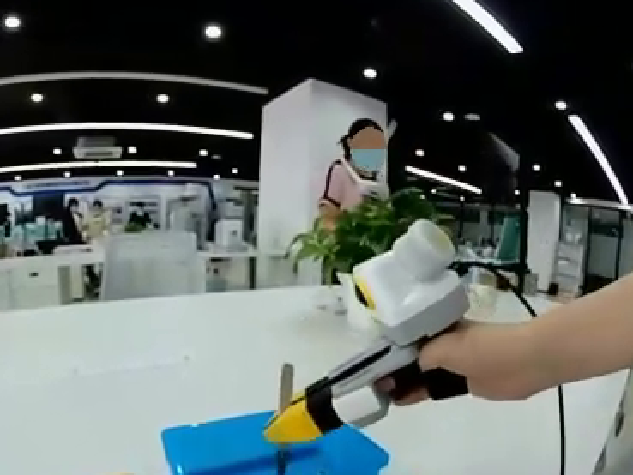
Compute the depth of the spot at (156, 470) in camera coordinates. Round it. Answer in a sentence.
The z-distance from the camera to the spot at (156, 470) is 27 centimeters.

From this vantage point, how far off is the spot at (24, 247)? Round it. Answer in a sentence.
From the viewpoint of this photo, the spot at (24, 247) is 399 centimeters away.

I want the depth gap: how far behind the spot at (393, 259) is the spot at (26, 134)? Round it. Answer in a sentence.
The depth offset of the spot at (26, 134) relative to the spot at (393, 259) is 360 centimeters.

Give me the depth of the spot at (54, 127). Round it. Answer in a sentence.
Along the camera's viewing axis, the spot at (54, 127) is 385 centimeters out.

Is the spot at (476, 422) further away from the camera than the spot at (476, 24)? True or false?
false

Q: distance between the spot at (476, 422) and the spot at (24, 247)? Round it. Answer in a sentence.
Measured point to point, the spot at (476, 422) and the spot at (24, 247) are 566 centimeters apart.

